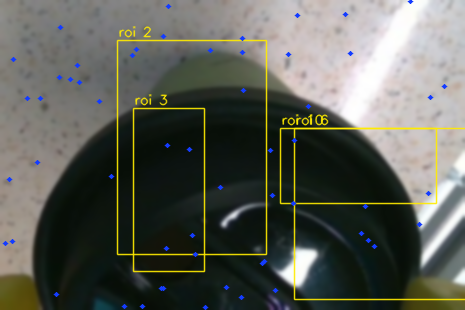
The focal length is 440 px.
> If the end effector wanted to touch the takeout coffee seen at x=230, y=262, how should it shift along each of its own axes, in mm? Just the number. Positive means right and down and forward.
+2, -13, -3
